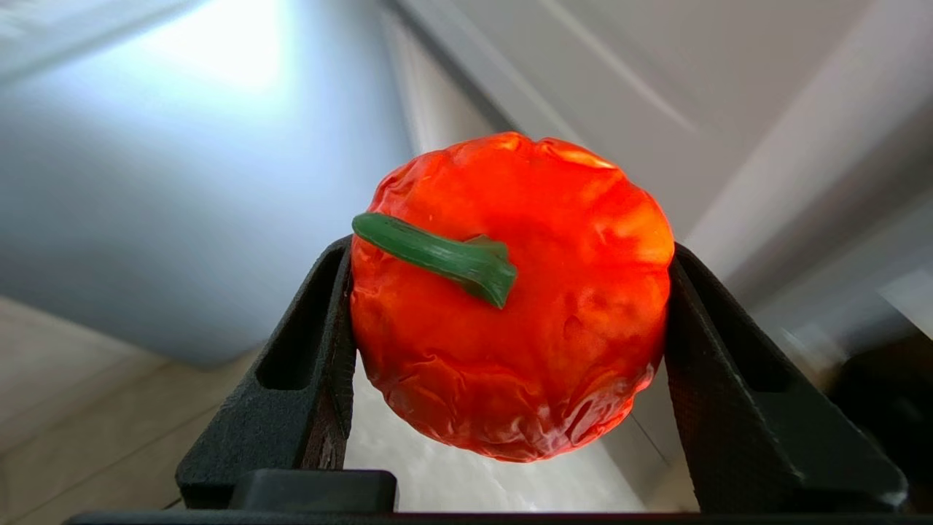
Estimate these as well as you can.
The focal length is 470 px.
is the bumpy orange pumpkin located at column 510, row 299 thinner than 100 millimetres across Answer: Yes.
